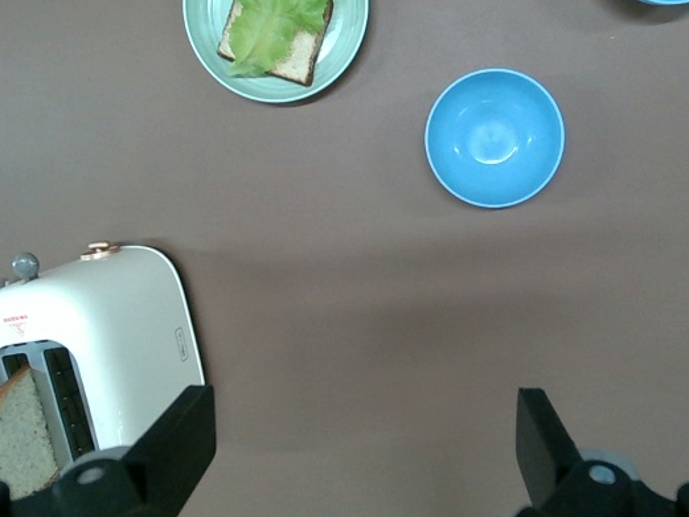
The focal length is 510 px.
- From the tips of the fingers, how far is it to the bread slice at pixel x=20, y=430 (millimetres)?
- I'd put it at 448 millimeters.
